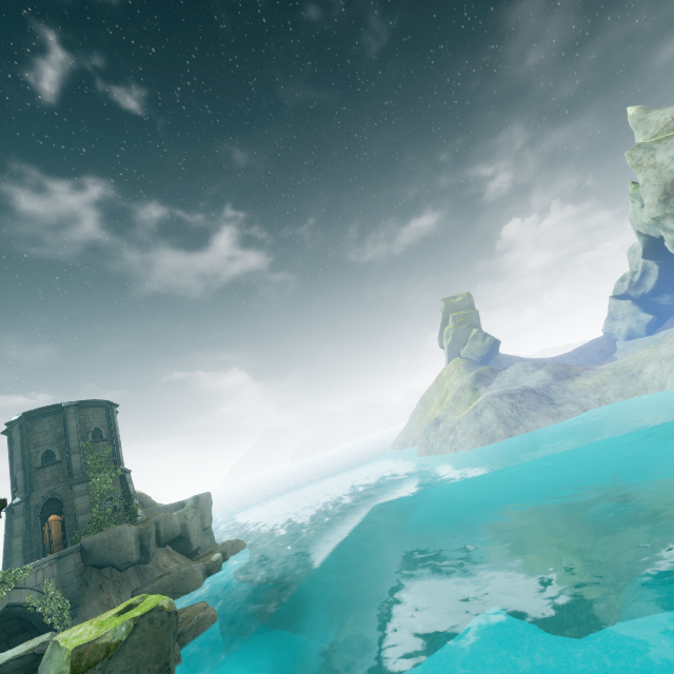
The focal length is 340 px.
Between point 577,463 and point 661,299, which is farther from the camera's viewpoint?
point 661,299

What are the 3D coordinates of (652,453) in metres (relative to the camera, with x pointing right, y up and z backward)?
(22.27, -8.22, -23.80)

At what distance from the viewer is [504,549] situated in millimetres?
24766

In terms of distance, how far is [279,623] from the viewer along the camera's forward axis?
26.4 meters

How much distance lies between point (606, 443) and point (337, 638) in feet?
86.0

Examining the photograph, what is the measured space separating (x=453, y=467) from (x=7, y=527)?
37.5 metres

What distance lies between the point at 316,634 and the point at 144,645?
21987mm

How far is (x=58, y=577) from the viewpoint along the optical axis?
730 inches

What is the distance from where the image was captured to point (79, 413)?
25641 millimetres

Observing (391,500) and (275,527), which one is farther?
(275,527)

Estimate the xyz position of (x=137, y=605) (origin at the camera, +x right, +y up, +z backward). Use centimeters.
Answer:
(-687, -923, -1161)

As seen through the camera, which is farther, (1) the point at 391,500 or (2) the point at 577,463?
(1) the point at 391,500

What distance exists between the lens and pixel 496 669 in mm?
7945

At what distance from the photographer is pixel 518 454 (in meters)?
32.1

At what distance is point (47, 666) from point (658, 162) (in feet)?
212

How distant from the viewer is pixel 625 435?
2748 cm

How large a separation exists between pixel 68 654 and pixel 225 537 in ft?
241

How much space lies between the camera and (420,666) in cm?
888

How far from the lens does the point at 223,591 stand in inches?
958

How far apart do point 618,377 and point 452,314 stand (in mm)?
38324

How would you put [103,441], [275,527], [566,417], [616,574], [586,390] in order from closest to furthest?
[616,574] → [103,441] → [566,417] → [586,390] → [275,527]

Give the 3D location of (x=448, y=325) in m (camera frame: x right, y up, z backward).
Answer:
(23.80, 2.37, -72.19)

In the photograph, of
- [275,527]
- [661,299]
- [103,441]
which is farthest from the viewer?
[275,527]
